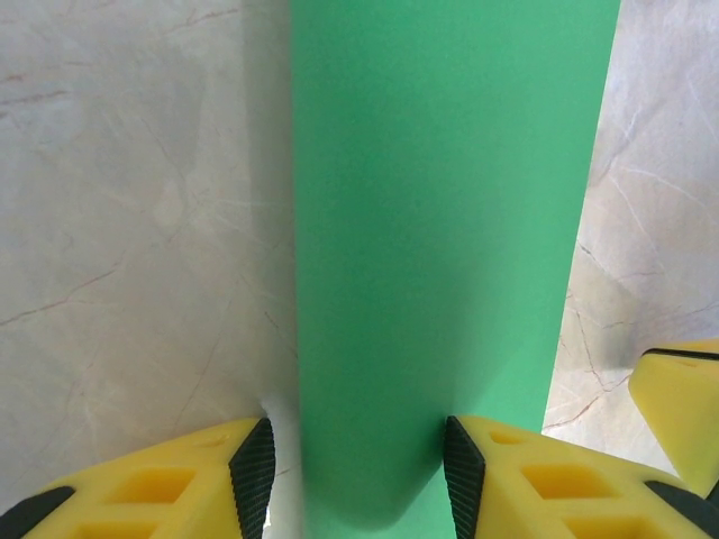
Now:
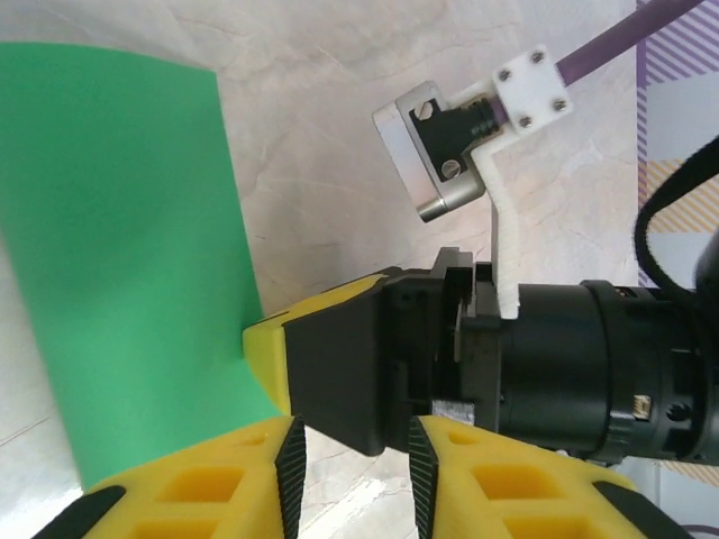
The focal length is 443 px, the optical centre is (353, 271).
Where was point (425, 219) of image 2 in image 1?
moved
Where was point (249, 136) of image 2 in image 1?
[625, 96]
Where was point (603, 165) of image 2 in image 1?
out of view
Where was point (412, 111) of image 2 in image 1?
moved
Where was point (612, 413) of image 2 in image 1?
moved
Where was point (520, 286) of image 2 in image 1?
out of view
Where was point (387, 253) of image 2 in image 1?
[695, 294]
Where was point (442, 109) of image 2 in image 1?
moved
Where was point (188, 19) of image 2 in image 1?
out of view
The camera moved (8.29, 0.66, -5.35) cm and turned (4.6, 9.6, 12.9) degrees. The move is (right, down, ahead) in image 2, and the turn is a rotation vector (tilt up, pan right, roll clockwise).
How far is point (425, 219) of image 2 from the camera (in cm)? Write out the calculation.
Same point in image 1: it moved, so can't triangulate
Estimated depth ≈ 14.6 cm
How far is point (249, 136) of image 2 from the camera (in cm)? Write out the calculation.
Same point in image 1: (625, 96)
Lens distortion: small
Corrected for the turn = (625, 96) rotated by (-4.6, -9.6, -12.9) degrees = (490, 105)
Shift in x = 490 − 249 = 241 px
Pixels from centre = 490 − 353 = 137 px
Depth = (focal length × move right − pixels from centre × move ahead) / shift = (443 × 8.29 − 137 × (-5.35)) / 241 = (3672.47 − (-732.95)) / 241 = 4405.42 / 241 = 18.3 cm
